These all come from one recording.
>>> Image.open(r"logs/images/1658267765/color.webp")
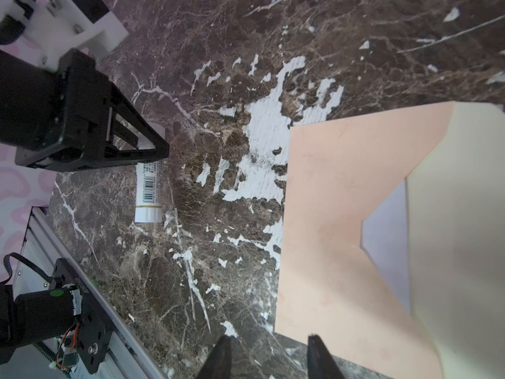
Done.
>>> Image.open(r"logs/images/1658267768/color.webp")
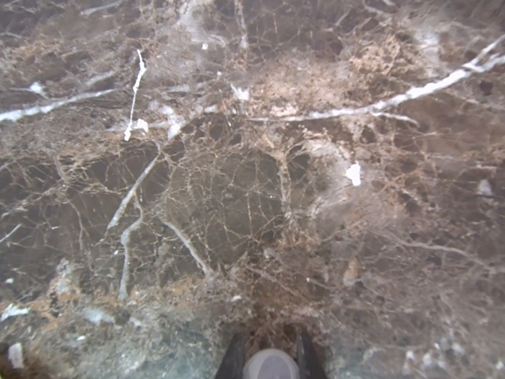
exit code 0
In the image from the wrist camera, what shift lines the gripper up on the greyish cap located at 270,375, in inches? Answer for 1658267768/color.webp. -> 0.1 inches right; 1.0 inches down
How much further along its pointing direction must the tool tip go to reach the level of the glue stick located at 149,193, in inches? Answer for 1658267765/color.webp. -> About 6.7 inches
